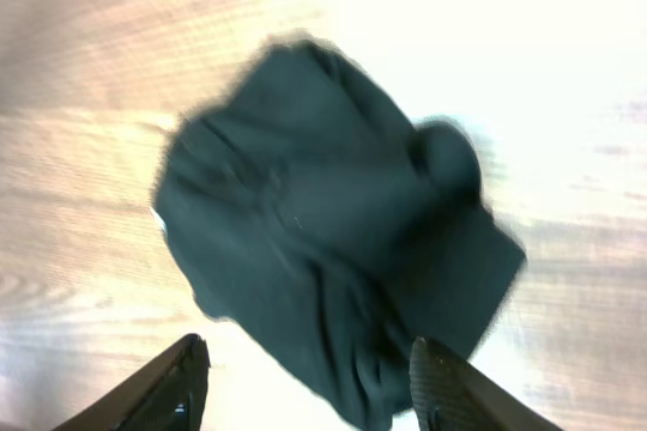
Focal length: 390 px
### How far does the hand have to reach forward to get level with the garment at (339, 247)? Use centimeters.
14.9 cm

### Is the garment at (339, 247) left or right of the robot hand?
right

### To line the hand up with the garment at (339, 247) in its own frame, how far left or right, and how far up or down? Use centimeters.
1.9 cm to the right / 5.3 cm down

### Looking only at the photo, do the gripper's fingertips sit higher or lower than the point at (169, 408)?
higher

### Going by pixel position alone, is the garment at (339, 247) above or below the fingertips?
above

